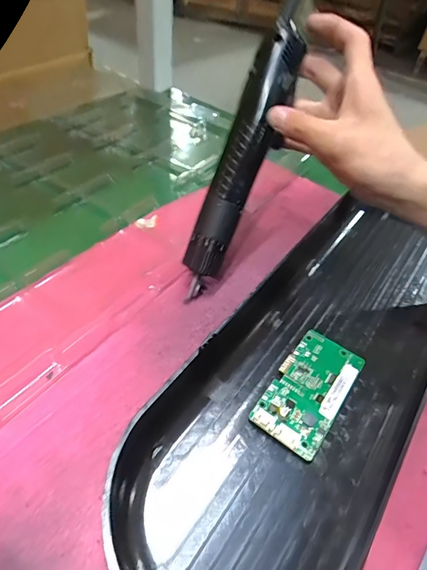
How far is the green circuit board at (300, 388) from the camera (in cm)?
28.4
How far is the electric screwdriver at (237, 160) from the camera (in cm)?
32.3
